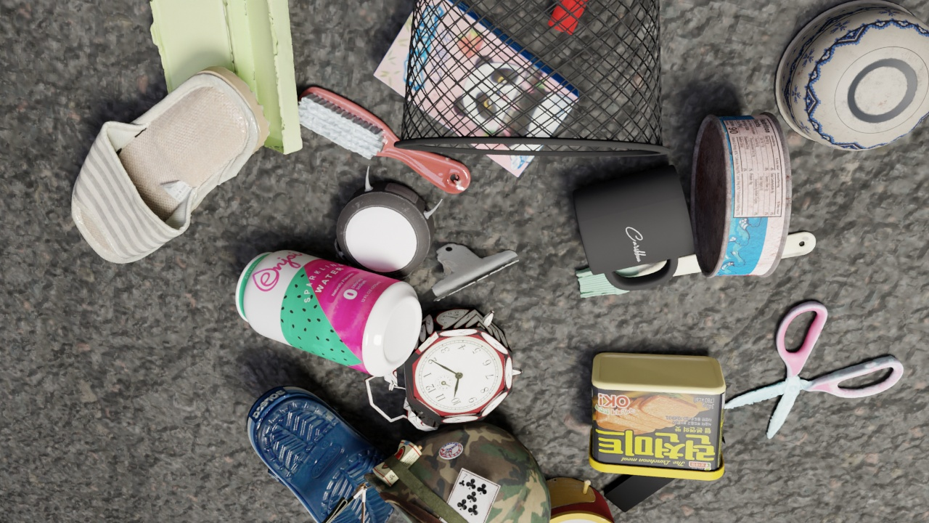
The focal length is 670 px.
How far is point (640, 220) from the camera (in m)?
0.55
